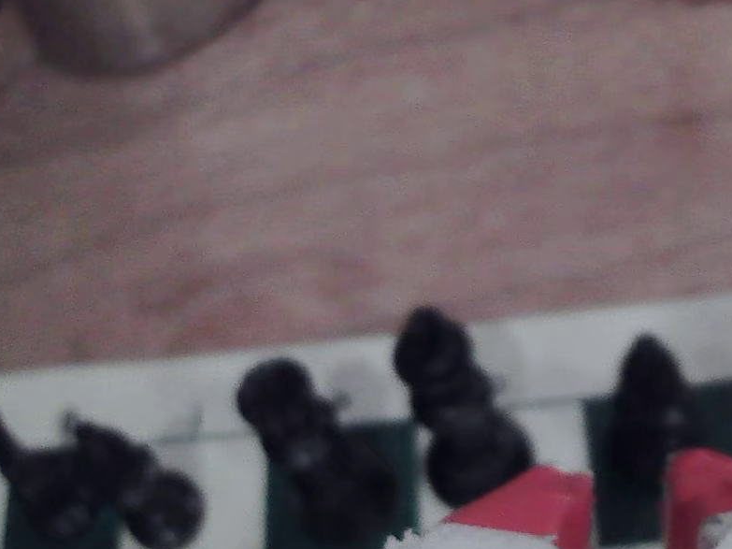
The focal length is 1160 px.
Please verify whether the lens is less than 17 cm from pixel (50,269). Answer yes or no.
no
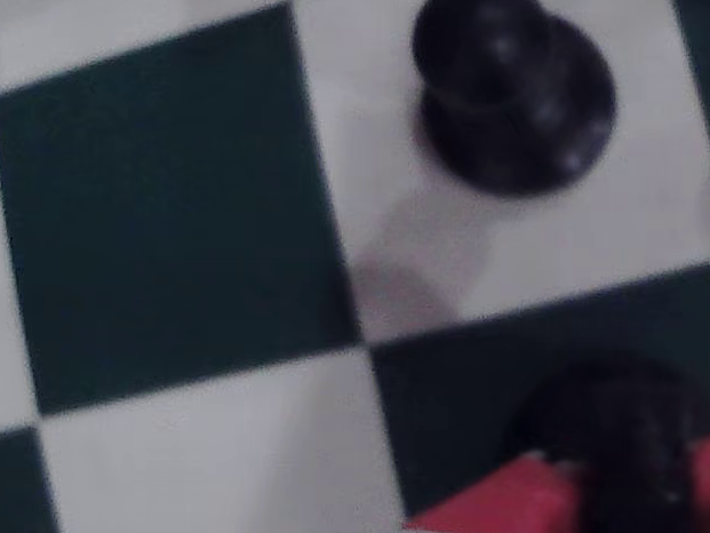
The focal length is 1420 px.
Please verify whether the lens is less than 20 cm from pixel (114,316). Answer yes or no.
yes
